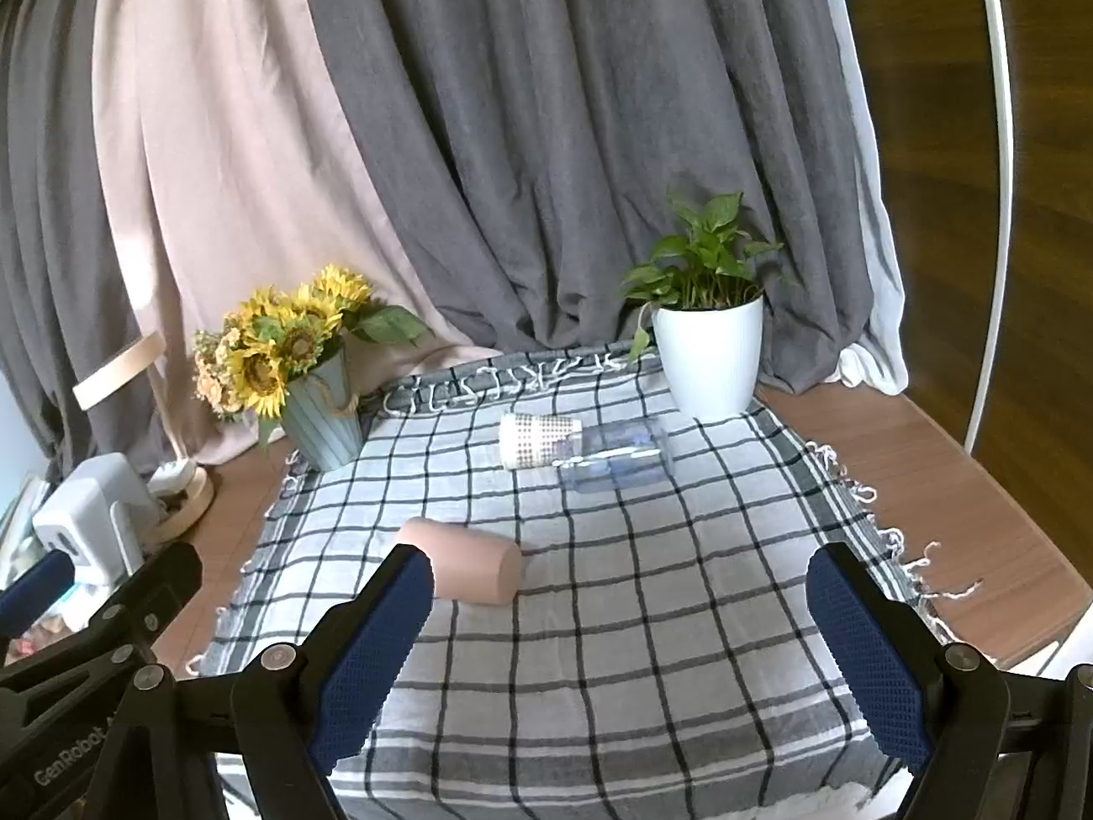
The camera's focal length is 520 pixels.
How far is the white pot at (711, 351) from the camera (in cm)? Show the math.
True size ≈ 11.8 cm
Opposite edges: (664, 367), (759, 356)
Apparent size = √((759 − 664)² + (367 − 356)²) = 96 px
Distance from the camera = focal length × true size ÷ apparent size = 520 × 11.8 ÷ 96 = 63.9 cm
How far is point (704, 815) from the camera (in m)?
0.29
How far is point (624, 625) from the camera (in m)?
0.40
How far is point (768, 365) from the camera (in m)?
0.71
